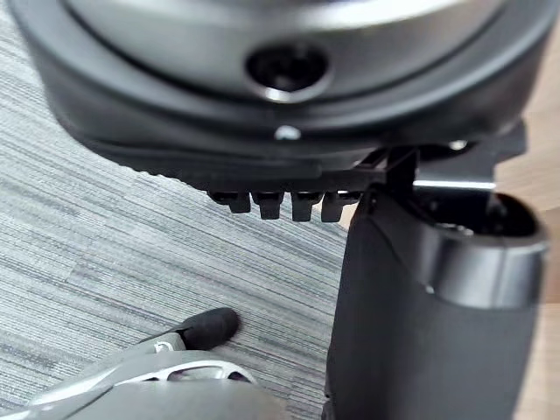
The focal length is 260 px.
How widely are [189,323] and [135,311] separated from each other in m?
0.103

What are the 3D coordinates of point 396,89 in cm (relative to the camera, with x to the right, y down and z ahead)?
(1.8, -2.4, 4.6)

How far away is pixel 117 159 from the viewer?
0.062 m

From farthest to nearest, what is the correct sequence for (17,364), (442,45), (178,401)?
(17,364), (178,401), (442,45)

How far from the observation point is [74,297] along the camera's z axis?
45.8 cm

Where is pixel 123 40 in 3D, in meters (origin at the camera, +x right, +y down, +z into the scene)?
(-0.027, -0.030, 0.042)

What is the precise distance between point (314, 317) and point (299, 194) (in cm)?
51.9

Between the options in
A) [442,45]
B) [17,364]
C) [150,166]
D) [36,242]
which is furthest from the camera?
[36,242]

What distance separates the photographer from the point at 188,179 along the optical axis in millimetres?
77

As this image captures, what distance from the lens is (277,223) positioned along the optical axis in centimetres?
61.0

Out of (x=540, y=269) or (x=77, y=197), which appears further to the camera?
(x=77, y=197)

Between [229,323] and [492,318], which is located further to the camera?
[229,323]

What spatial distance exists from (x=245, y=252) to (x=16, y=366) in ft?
1.360

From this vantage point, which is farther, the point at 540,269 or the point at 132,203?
the point at 132,203

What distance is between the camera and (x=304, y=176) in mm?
68

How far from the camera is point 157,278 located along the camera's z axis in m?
0.506

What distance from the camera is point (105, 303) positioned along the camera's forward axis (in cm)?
47.1

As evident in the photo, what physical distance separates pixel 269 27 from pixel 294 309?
57.5 cm

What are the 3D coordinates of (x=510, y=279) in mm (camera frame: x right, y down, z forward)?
(37, 9, 44)

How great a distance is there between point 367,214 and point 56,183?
2.072ft

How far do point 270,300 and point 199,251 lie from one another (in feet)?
0.597

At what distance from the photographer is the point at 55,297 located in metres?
0.450

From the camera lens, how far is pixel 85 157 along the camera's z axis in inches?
20.37
